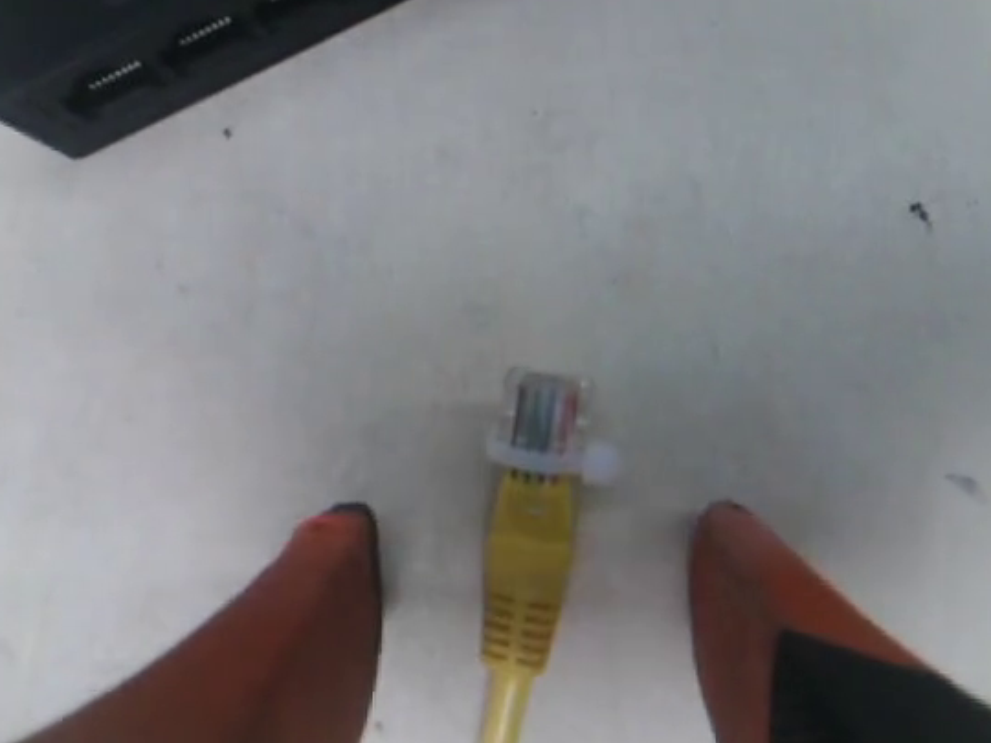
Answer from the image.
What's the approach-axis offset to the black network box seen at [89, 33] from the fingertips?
1.9 centimetres.
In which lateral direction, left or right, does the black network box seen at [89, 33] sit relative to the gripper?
Left.
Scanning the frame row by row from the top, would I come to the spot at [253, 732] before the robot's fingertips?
No.
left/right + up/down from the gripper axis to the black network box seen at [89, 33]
Left: 5.7 centimetres, up: 6.6 centimetres.
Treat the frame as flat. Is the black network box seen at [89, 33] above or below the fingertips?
Above.
